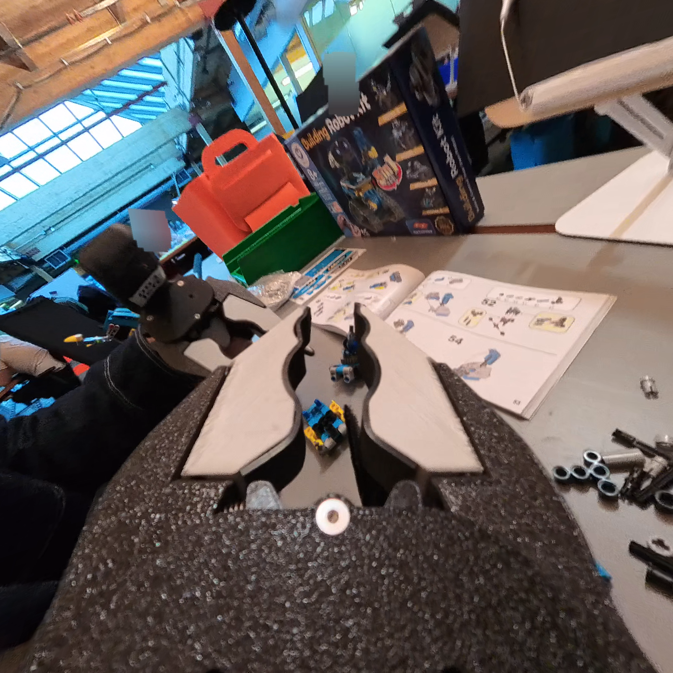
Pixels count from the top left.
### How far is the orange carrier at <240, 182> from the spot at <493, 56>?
63.8 centimeters

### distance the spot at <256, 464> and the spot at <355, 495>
16.9 centimeters

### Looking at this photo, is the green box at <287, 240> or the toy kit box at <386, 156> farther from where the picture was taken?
the green box

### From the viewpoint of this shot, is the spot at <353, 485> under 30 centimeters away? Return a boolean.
true

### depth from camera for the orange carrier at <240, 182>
73.8 centimeters

